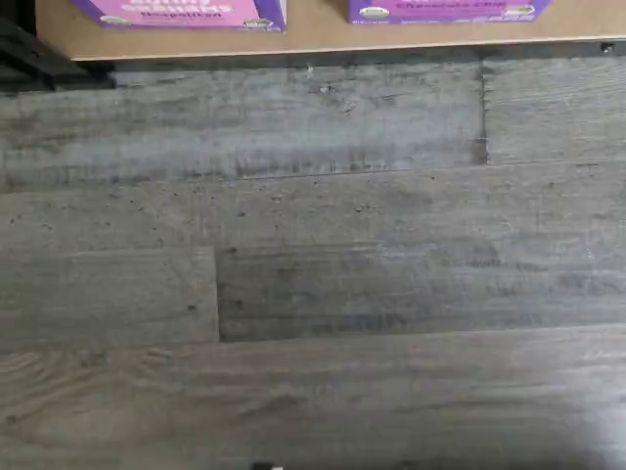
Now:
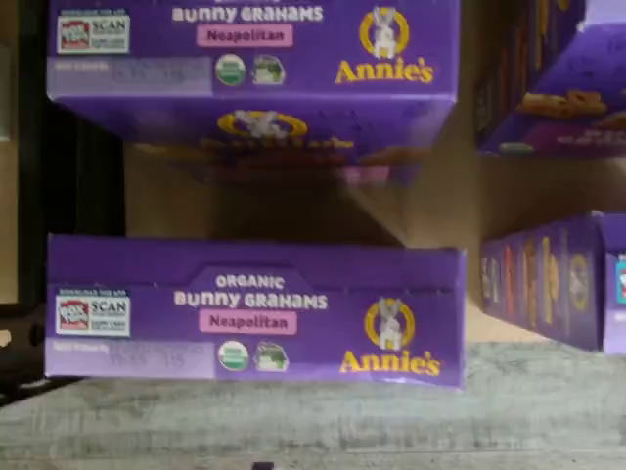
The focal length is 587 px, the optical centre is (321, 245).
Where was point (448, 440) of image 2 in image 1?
[329, 164]
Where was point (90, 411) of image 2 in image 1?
[13, 150]
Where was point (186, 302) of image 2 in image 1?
out of view
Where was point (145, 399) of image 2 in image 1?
[62, 138]
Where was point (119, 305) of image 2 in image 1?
out of view
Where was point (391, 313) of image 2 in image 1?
out of view
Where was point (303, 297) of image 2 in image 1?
out of view
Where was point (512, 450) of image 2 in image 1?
[381, 171]
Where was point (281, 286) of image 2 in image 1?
out of view
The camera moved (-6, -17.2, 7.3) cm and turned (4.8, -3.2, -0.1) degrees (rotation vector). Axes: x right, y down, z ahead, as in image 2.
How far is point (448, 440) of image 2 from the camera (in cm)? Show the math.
Same point in image 1: (329, 164)
Lens distortion: small
Corrected for the turn = (329, 164) rotated by (-4.8, 3.2, 0.1) degrees = (362, 214)
Shift in y = 214 - 440 = -226 px
Pixels from centre = 214 - 245 = -31 px
Depth = (focal length * move down - pixels from centre * move ahead) / shift = (587 * (-17.2) - (-31) * 7.3) / (-226) = (-10096.4 - (-226.3)) / (-226) = -9870.1 / (-226) = 43.7 cm
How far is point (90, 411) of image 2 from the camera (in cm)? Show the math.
Same point in image 1: (13, 150)
Lens distortion: small
Corrected for the turn = (13, 150) rotated by (-4.8, 3.2, 0.1) degrees = (57, 201)
Shift in y = 201 - 411 = -210 px
Pixels from centre = 201 - 245 = -44 px
Depth = (focal length * move down - pixels from centre * move ahead) / shift = (587 * (-17.2) - (-44) * 7.3) / (-210) = (-10096.4 - (-321.2)) / (-210) = -9775.2 / (-210) = 46.5 cm
